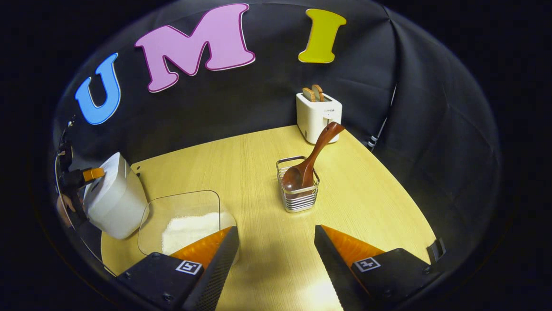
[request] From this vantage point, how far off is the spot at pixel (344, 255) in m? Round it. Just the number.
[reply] 0.08
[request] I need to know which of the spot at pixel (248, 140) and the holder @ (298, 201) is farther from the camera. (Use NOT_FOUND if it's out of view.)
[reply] spot at pixel (248, 140)
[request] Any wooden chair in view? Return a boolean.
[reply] False
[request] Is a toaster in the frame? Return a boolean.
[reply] True
